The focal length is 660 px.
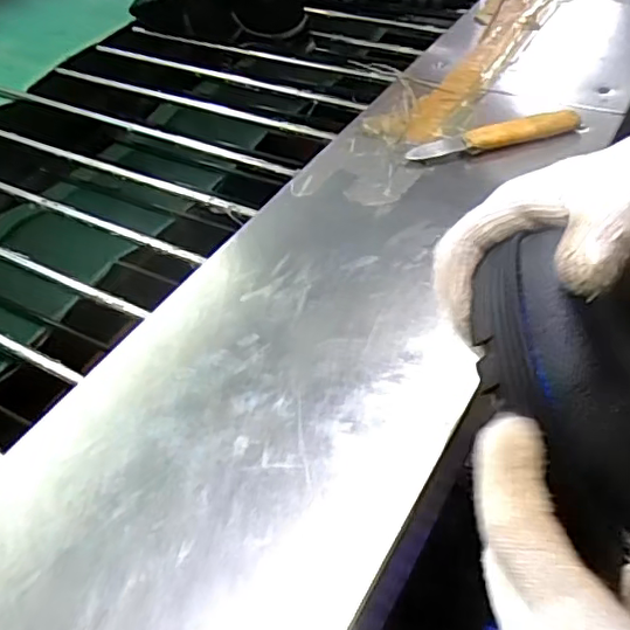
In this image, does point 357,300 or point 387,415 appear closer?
point 387,415

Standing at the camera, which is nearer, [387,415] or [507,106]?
[387,415]

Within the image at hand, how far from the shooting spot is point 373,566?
1.097ft

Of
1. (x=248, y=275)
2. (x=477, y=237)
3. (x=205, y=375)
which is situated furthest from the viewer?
(x=248, y=275)

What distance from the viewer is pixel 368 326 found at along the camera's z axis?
0.450 meters

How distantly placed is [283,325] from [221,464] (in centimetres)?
10.9

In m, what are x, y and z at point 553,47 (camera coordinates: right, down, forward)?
(0.266, -0.300, 0.697)

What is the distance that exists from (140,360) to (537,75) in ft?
1.598

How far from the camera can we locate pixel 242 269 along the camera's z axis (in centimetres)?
50.8

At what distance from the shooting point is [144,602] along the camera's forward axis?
1.137 feet

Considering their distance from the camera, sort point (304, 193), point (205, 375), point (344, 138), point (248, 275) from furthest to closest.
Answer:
point (344, 138), point (304, 193), point (248, 275), point (205, 375)

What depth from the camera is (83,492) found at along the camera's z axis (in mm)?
395

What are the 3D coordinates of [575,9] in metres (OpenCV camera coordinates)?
(0.314, -0.368, 0.746)

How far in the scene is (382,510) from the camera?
1.165ft

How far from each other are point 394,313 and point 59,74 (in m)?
0.661

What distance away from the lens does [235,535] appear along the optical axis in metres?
0.362

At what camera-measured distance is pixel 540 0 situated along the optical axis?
773 millimetres

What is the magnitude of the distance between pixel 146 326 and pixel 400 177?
0.242 metres

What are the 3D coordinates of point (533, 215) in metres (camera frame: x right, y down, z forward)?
(0.108, -0.049, 0.314)

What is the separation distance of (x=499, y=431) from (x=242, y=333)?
0.236 m

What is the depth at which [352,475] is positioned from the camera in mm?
372

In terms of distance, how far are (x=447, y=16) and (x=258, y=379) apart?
25.78 inches

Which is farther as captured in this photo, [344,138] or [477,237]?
[344,138]
